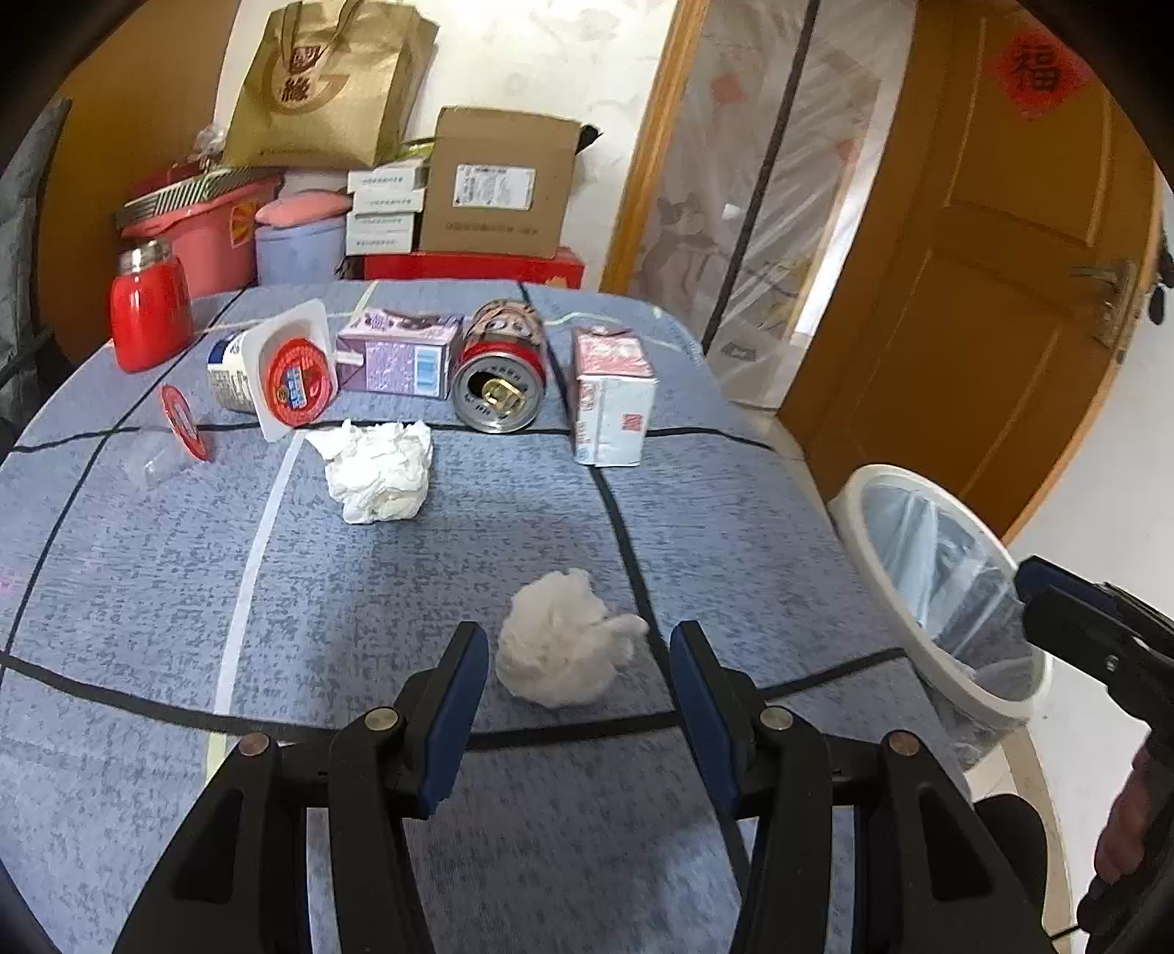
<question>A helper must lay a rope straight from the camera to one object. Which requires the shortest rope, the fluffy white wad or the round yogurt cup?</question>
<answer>the fluffy white wad</answer>
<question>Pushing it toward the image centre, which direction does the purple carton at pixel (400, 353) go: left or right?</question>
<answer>right</answer>
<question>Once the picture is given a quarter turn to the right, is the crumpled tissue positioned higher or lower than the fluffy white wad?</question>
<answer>higher</answer>
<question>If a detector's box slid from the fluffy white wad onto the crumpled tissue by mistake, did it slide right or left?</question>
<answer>left</answer>
